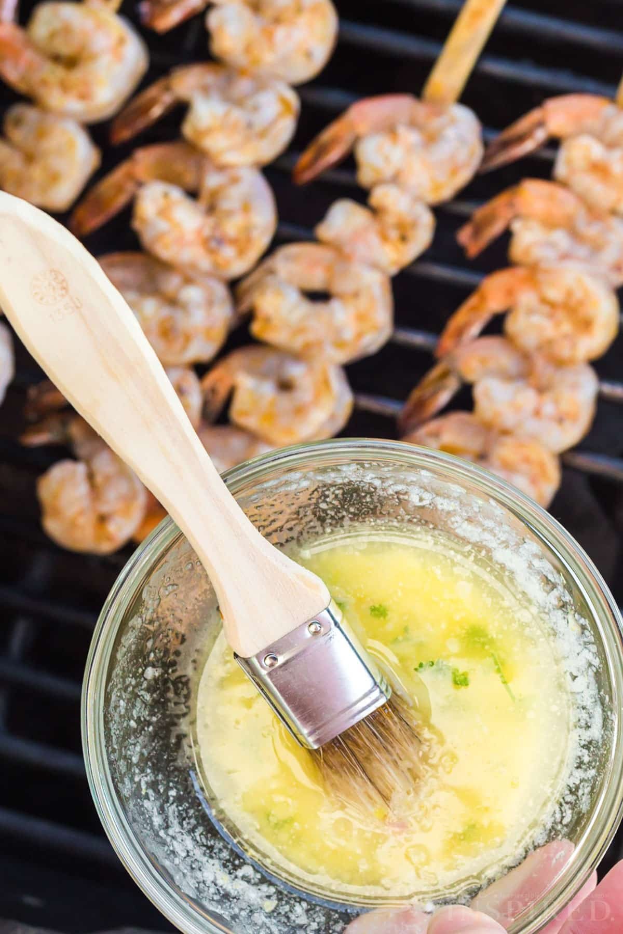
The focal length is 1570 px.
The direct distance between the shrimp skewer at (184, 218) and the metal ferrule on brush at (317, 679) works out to 16.9 centimeters.
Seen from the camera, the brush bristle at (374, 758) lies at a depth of 41.2 centimeters.
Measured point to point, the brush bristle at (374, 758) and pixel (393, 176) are 19.3 centimeters apart.
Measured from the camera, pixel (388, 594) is 42.2 centimeters away.
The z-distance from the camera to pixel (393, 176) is 50.2 centimeters.
